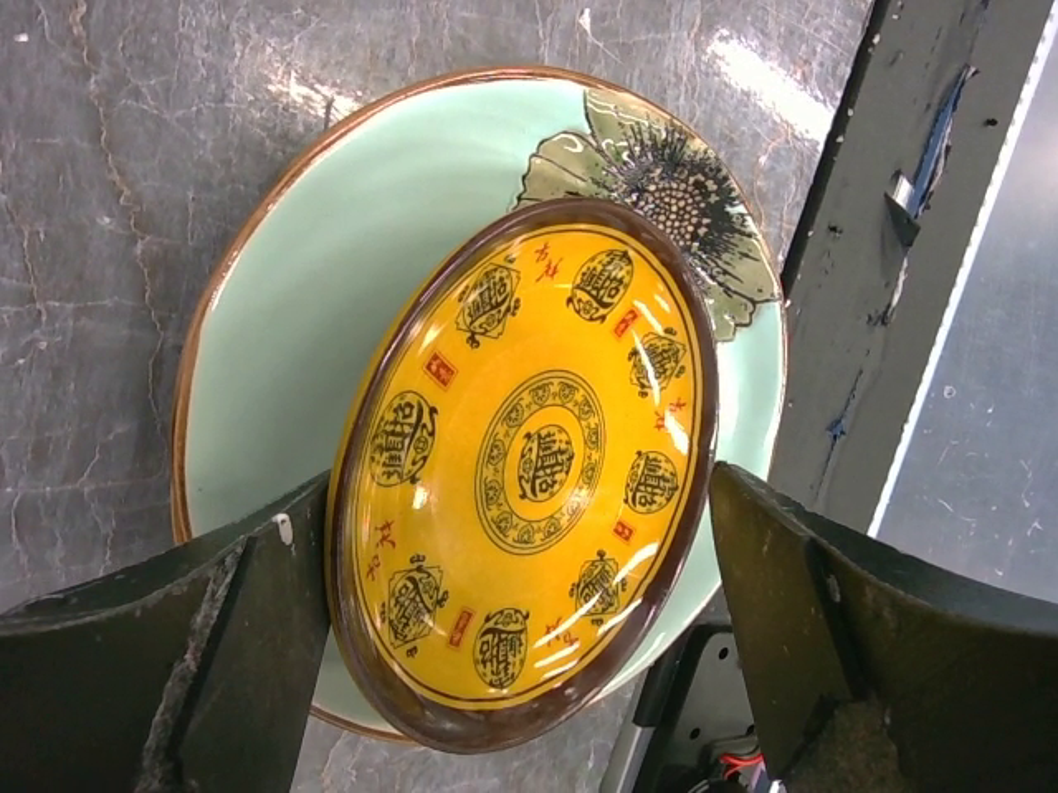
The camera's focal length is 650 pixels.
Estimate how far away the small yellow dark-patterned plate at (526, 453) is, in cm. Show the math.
Real span ~ 14.4 cm
Opposite edges: (402, 731), (642, 218)
Span in pixels = sqrt((642 - 402)**2 + (731 - 218)**2) = 566 px
Depth = focal length * real span / span in pixels = 650 * 14.4 / 566 = 16.5 cm
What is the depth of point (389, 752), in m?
0.227
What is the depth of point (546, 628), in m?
0.192
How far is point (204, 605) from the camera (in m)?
0.083
